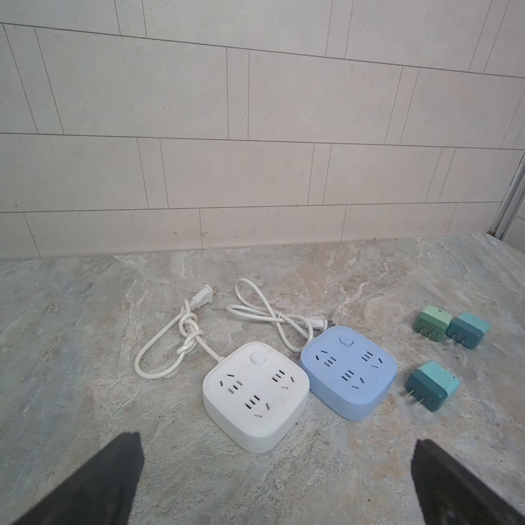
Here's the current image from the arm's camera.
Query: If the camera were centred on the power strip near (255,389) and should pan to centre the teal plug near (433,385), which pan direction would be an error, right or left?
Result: left
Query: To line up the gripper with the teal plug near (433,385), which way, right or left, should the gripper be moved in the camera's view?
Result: right
